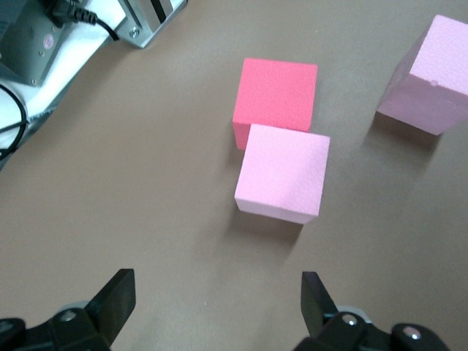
Q1. On which side, left or right, of the fingers is the pale pink block at (426, 94)?
A1. right

Q2. How far ahead, along the approach direction, is the pale pink block at (426, 94) from the gripper fingers (centimeters)? No need to be exact.
A2. around 7 cm

Q3. Which vertical adjustment, up or down in the camera picture, aims the jaws straight at the pale pink block at (426, 94)?
A3. up

